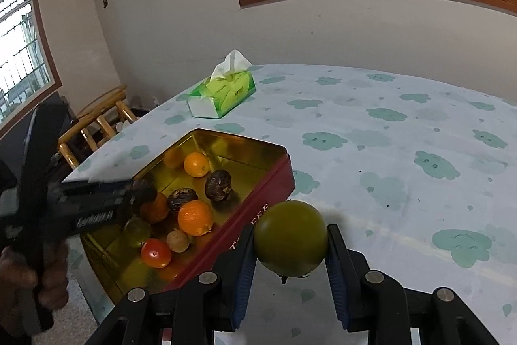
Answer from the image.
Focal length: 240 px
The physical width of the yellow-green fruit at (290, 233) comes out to 3.2 centimetres.
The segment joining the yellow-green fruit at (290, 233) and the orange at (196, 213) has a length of 16.6 centimetres.
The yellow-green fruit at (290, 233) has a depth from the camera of 9.8 centimetres.
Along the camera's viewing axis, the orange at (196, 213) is 23.3 centimetres out.
